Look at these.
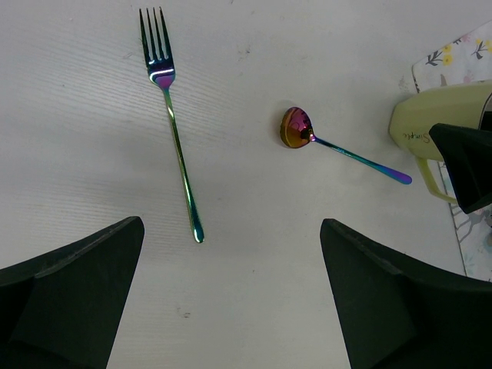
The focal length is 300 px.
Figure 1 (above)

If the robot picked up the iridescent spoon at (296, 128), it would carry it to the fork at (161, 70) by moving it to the left in the frame.
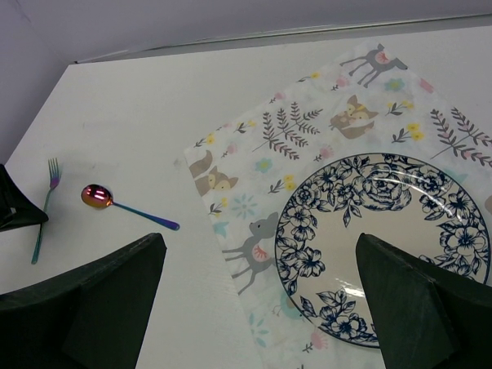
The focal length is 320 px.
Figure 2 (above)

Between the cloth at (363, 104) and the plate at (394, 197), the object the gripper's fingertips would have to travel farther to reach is the cloth.
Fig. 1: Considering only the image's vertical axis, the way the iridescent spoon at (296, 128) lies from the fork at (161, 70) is down.
